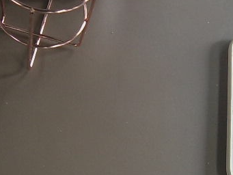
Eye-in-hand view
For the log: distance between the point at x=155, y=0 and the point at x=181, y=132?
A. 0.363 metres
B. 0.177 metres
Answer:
B.
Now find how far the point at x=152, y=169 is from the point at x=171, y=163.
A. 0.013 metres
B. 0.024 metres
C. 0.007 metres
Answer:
B.
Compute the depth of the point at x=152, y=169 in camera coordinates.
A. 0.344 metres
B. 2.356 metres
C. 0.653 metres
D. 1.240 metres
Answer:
A.
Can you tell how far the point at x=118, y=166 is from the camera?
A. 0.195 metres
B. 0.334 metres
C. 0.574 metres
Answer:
B.
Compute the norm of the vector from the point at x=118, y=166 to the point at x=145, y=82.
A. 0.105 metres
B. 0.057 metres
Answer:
A.
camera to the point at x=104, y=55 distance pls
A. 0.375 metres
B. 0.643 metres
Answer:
A.
